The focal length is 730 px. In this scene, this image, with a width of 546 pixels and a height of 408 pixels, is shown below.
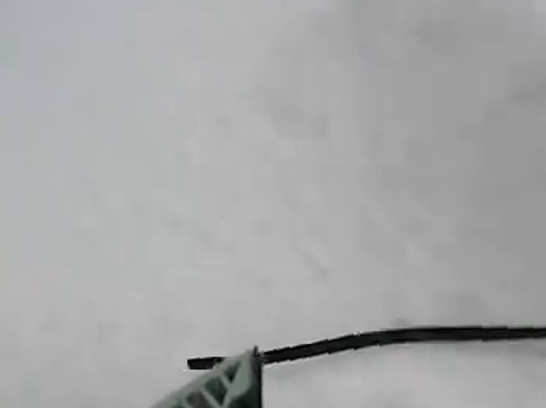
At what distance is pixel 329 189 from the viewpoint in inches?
8.88

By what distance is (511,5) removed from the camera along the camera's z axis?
0.719 feet

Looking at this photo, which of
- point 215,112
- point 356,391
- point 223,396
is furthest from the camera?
point 215,112

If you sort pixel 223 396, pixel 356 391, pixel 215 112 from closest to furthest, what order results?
1. pixel 223 396
2. pixel 356 391
3. pixel 215 112

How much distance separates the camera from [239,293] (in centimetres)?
22.9

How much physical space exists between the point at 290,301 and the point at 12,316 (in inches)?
4.00

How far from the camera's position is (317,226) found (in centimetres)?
22.5

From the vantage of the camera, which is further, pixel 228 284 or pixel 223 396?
pixel 228 284

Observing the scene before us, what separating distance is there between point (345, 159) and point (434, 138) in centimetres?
2.8

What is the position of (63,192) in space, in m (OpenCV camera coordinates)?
(-0.073, -0.004, 0.255)

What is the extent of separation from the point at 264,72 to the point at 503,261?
96 mm

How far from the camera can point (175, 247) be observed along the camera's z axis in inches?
9.41

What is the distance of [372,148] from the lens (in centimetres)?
22.4

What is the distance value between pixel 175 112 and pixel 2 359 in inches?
4.12

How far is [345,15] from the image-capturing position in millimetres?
234

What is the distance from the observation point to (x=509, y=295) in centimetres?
20.5

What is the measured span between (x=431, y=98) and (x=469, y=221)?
0.039 metres

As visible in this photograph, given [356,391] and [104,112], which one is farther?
[104,112]

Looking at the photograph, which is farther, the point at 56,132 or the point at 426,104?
the point at 56,132

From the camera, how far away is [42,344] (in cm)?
24.9

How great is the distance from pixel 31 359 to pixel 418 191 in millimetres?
142

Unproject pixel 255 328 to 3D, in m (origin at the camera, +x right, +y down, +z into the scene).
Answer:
(-0.006, 0.039, 0.226)

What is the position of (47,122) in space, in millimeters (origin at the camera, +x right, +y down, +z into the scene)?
(-80, -29, 260)
